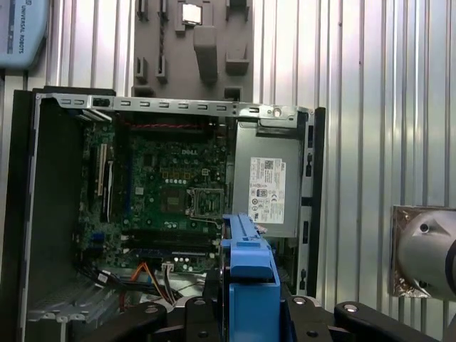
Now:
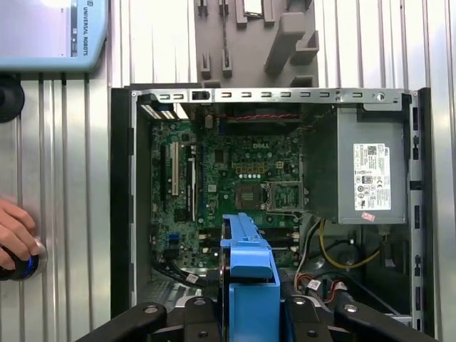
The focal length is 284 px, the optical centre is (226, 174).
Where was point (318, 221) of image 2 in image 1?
hidden
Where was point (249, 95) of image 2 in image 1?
[148, 104]
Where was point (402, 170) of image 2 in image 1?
[297, 186]
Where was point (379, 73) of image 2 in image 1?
[313, 88]
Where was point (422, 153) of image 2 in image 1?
[314, 170]
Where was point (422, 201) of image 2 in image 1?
[311, 218]
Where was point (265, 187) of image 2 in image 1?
[190, 192]
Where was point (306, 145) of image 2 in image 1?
[232, 154]
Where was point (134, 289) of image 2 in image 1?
[25, 286]
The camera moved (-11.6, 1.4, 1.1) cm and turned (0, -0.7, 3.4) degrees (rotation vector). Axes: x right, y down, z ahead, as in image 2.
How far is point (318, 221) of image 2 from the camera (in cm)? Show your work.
Same point in image 1: hidden, so can't triangulate
Estimated depth ≈ 45.6 cm
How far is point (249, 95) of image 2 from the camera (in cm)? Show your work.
Same point in image 1: (148, 104)
Lens distortion: small
With the camera's turn undone = (148, 104) rotated by (0, 0.7, -3.4) degrees = (148, 109)
Parallax in x = 148 − 249 = -101 px
Pixels from centre = 148 − 226 = -78 px
Depth = (focal length × move right − pixels from centre × move ahead) / parallax = (284 × (-11.6) − (-78) × 1.1) / (-101) = (-3294.4 − (-85.8)) / (-101) = -3208.6 / (-101) = 31.8 cm
